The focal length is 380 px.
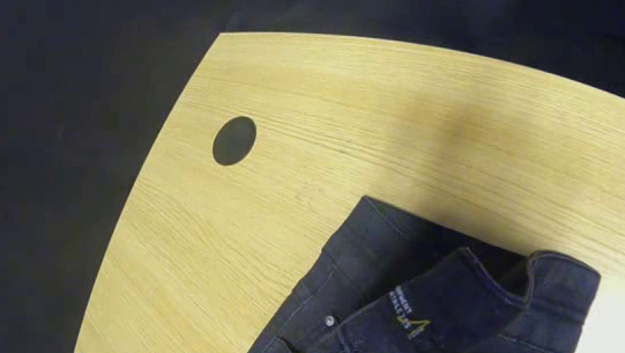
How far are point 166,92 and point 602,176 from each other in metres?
0.45

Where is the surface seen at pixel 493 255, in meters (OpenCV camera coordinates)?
(0.108, 0.048, 0.196)

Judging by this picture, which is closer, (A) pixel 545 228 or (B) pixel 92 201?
(A) pixel 545 228

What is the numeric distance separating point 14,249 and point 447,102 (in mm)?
466

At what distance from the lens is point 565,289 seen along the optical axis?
164mm

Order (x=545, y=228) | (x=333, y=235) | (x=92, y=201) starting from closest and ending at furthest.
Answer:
(x=545, y=228), (x=333, y=235), (x=92, y=201)

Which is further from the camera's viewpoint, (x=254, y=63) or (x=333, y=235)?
(x=254, y=63)

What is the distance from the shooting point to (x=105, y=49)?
1.105 ft

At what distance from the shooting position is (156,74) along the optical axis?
40.3cm

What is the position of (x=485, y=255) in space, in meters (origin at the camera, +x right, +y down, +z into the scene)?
(0.104, 0.049, 0.198)

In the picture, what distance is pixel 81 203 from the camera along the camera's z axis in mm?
377

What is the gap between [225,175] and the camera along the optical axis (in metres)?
0.34

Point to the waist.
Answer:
(459, 336)

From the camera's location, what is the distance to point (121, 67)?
363 millimetres

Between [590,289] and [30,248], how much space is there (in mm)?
519

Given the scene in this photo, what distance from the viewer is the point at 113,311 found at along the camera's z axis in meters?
0.37

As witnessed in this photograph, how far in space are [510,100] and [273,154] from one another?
198 mm

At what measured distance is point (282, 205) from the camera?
0.960 ft
